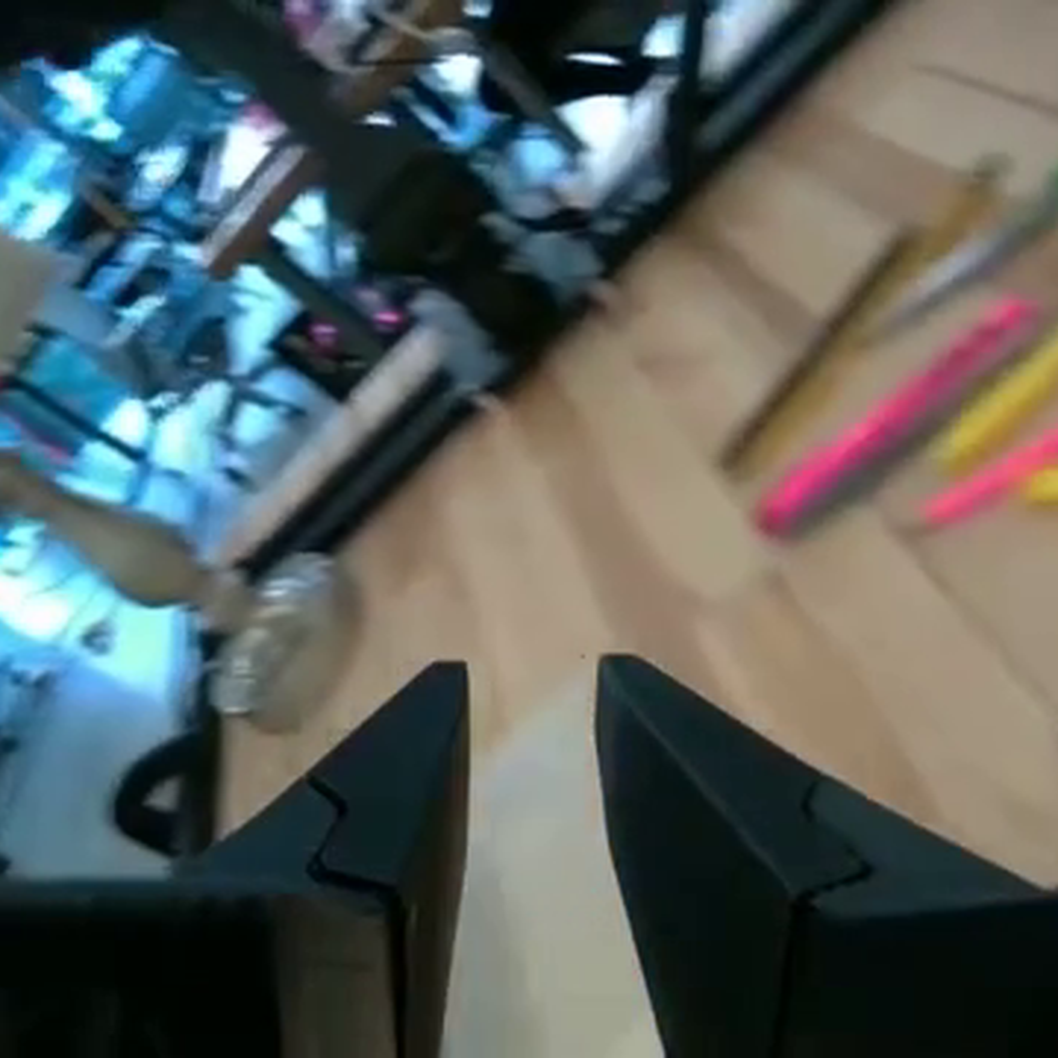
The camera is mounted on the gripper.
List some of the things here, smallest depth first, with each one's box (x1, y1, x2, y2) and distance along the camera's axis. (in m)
- pink pen: [755, 297, 1037, 535], 0.398 m
- brown pencil: [720, 229, 920, 470], 0.452 m

